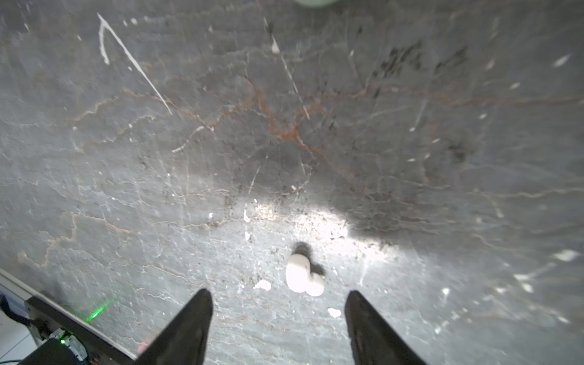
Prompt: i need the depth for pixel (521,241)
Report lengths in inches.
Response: 3.6 in

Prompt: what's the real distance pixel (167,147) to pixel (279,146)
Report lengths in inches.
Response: 3.2 in

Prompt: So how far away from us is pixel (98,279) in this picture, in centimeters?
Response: 22.8 cm

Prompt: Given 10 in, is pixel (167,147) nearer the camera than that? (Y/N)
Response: Y

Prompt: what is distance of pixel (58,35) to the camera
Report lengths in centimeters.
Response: 14.2 cm

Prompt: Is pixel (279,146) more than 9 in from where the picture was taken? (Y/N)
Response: N

